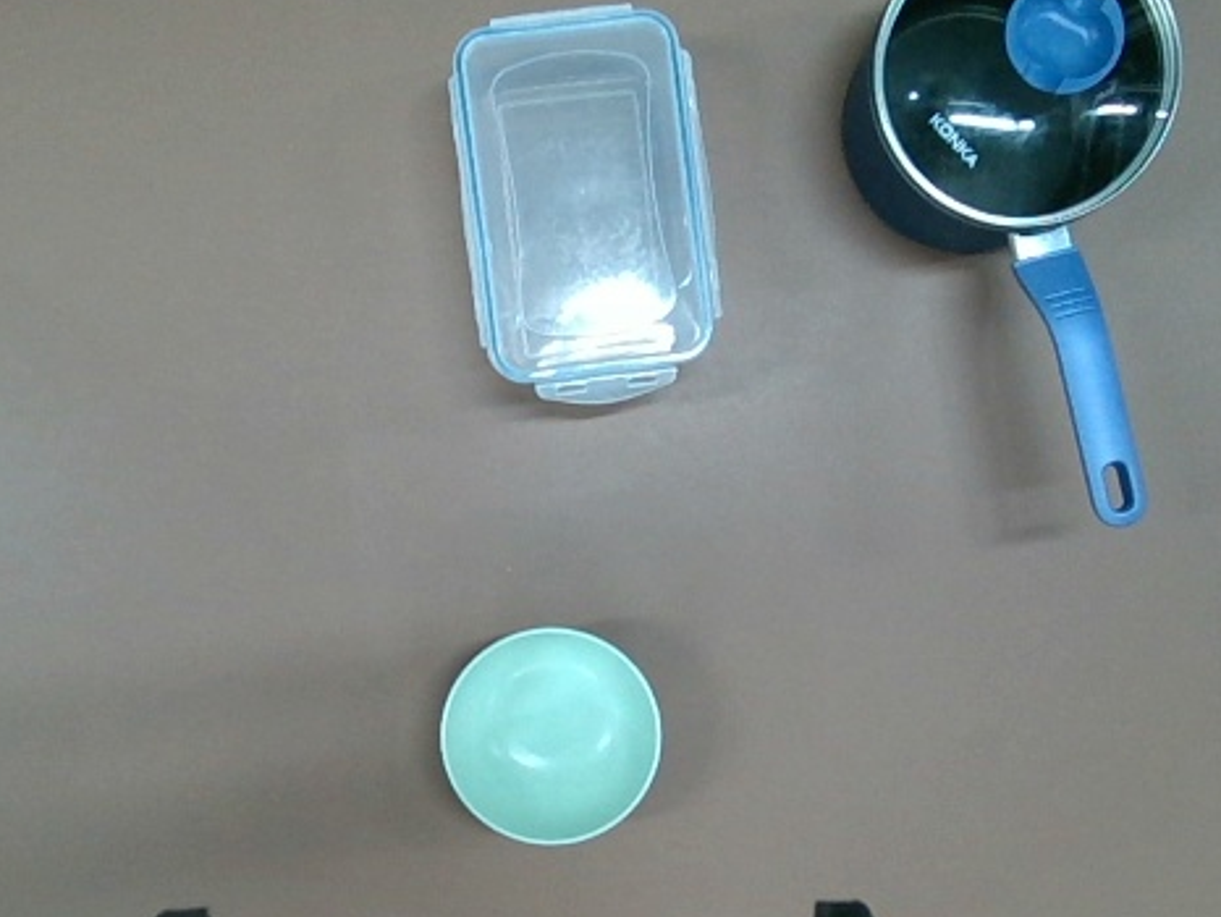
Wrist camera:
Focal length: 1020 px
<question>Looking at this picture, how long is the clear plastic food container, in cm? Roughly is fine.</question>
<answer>22 cm</answer>
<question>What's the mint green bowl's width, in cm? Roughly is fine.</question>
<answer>14 cm</answer>
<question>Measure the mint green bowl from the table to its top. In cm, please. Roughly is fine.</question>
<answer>2 cm</answer>
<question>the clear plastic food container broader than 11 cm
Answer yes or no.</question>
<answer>yes</answer>
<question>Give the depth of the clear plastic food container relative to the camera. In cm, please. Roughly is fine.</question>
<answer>60 cm</answer>
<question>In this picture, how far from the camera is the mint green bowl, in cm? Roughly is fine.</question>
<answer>66 cm</answer>
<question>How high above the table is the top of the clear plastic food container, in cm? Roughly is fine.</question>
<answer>7 cm</answer>
